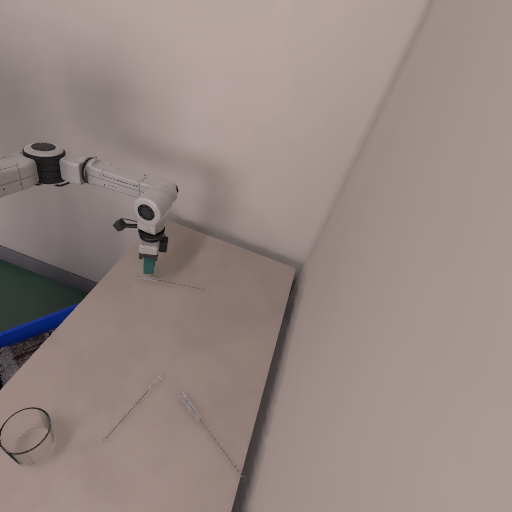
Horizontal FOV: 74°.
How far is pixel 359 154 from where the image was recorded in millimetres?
963

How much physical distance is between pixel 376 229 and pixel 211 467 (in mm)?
600

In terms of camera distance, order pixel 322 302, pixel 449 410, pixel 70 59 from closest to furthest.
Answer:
pixel 449 410 → pixel 322 302 → pixel 70 59

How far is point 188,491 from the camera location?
67.6 centimetres

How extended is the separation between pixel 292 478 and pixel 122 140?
3.708 feet

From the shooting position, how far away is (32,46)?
41.39 inches

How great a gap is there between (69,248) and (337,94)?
138.6 cm

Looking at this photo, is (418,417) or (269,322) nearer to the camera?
(418,417)

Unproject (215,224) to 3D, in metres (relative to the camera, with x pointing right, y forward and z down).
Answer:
(-0.156, 1.296, -0.121)

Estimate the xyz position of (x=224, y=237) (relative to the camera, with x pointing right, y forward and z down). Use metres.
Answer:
(-0.124, 1.324, -0.073)

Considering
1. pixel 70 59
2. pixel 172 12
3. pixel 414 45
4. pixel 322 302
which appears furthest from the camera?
pixel 70 59

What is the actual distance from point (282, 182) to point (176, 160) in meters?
0.38

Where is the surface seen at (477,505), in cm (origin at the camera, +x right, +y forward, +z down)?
(10.9, 16.5, 12.3)

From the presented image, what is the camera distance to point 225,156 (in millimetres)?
1109

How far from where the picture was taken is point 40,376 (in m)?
0.76

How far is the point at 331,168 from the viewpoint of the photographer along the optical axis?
3.414 ft

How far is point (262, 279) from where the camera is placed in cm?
115.9

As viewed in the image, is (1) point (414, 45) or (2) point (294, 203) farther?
(2) point (294, 203)

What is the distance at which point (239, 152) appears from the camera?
108.8 centimetres

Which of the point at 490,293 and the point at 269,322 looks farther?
the point at 269,322

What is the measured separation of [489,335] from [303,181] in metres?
0.94

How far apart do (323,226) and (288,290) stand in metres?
0.25

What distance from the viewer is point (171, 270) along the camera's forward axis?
108.8 centimetres
